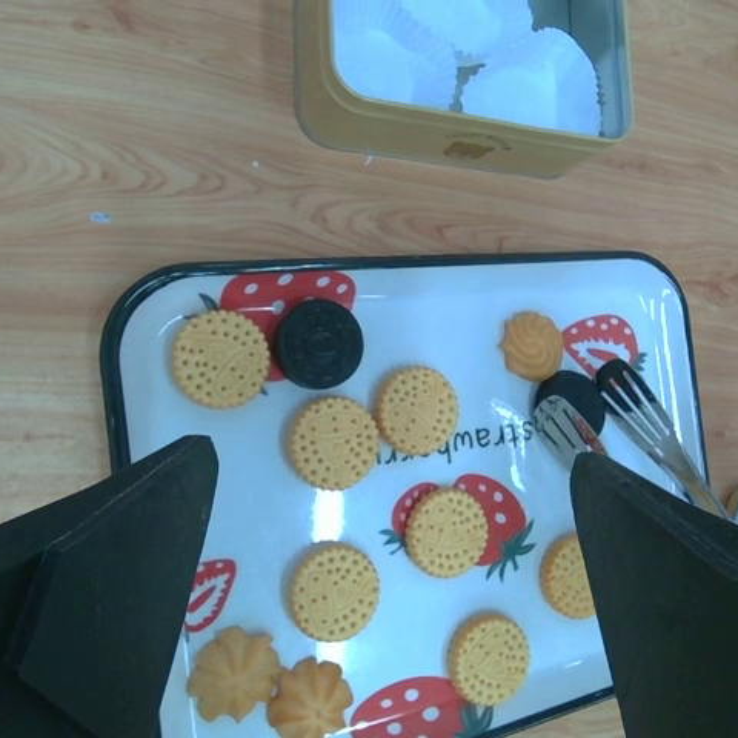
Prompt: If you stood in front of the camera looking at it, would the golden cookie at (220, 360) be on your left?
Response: no

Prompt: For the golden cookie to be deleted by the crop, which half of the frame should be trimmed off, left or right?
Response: left

